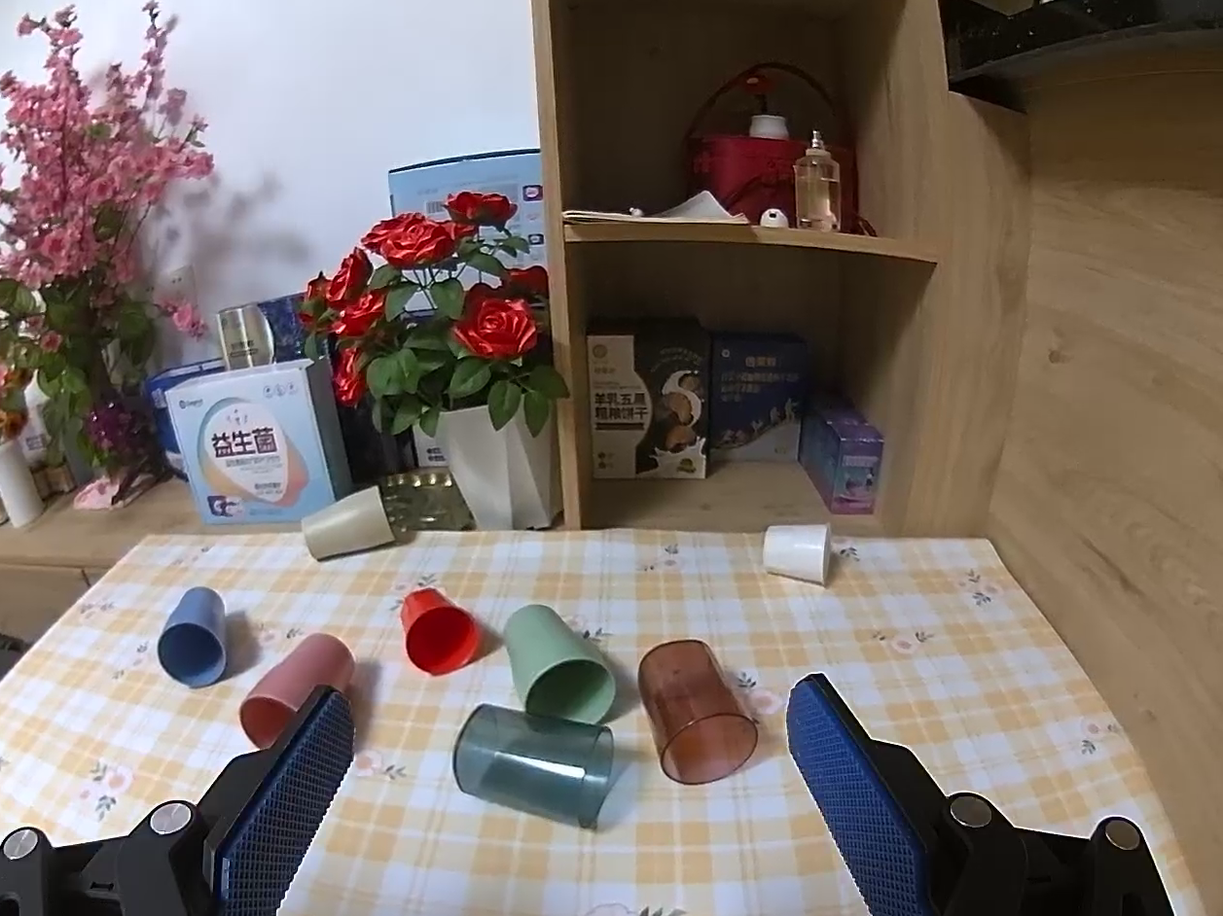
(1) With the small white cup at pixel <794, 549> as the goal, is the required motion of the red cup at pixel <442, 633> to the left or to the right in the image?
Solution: Right.
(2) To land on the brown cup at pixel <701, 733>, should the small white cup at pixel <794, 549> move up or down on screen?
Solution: Down.
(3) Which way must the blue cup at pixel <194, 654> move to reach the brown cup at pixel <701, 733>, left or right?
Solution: Right.
